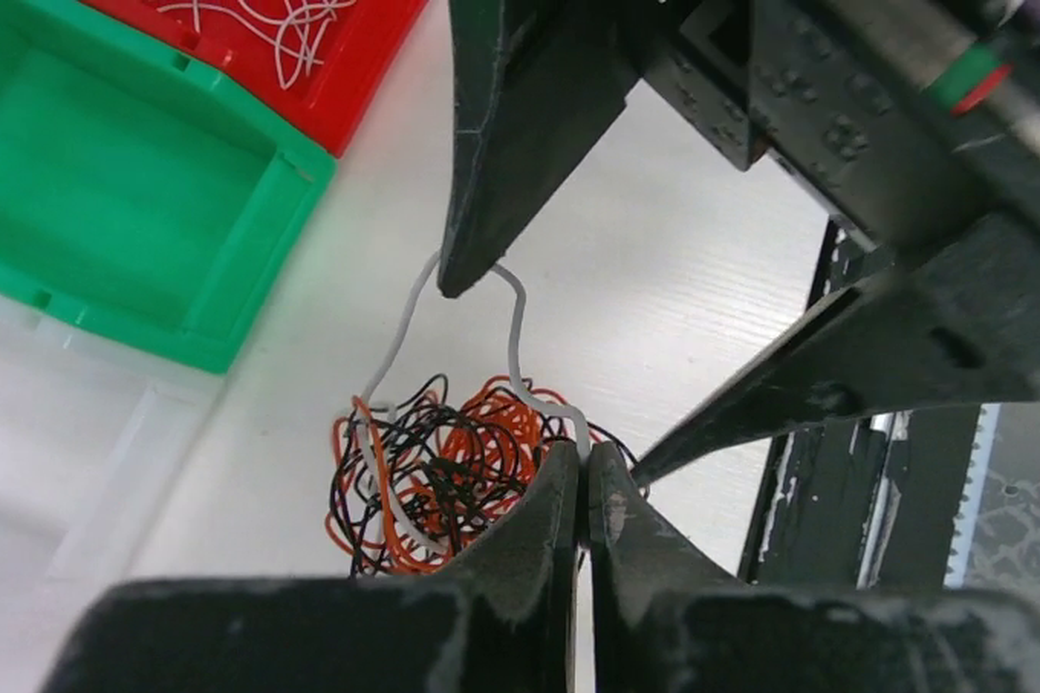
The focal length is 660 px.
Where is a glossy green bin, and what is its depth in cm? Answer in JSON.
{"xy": [130, 184], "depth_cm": 34.0}
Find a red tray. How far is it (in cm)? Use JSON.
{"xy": [323, 100], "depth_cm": 31.4}
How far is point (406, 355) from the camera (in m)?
0.357
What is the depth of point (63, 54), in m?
0.323
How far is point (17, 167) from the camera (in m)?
0.333
